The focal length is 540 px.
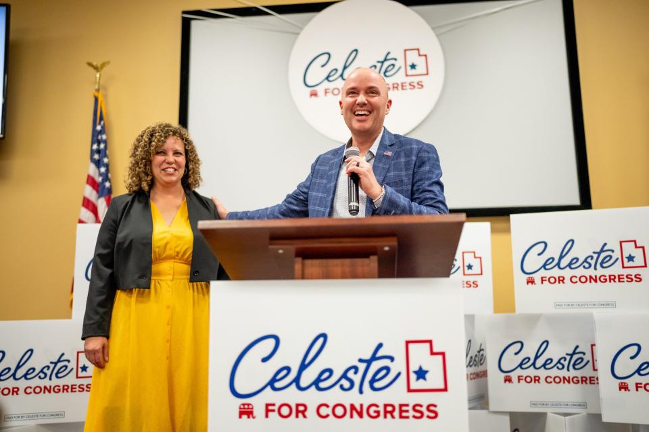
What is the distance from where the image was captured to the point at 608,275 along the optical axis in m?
2.32

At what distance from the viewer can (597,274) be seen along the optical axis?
7.64ft

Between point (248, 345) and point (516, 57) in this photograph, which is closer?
point (248, 345)

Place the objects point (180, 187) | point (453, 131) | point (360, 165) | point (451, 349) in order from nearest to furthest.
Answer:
point (451, 349) → point (360, 165) → point (180, 187) → point (453, 131)

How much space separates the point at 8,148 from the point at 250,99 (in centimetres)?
174

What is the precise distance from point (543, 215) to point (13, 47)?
12.3 ft

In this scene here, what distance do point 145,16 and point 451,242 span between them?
344cm

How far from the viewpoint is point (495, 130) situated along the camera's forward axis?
343 cm

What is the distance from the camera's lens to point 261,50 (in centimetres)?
371

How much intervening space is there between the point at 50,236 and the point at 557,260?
125 inches

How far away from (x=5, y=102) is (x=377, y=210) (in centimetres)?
326

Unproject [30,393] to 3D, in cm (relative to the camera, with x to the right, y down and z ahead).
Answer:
(-140, 85, 258)

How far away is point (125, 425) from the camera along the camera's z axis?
80.4 inches

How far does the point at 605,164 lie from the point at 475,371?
5.42 ft

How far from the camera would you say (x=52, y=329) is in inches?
104

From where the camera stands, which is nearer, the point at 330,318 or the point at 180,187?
the point at 330,318

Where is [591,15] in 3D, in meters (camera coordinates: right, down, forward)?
(1.75, -1.31, 3.53)

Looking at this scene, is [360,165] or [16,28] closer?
[360,165]

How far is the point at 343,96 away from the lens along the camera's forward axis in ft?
6.44

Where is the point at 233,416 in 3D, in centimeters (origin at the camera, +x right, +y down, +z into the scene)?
(-19, 43, 115)

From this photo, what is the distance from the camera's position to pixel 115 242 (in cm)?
228

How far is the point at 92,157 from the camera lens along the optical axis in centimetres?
357

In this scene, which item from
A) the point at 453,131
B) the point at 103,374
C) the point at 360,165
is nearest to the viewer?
the point at 360,165
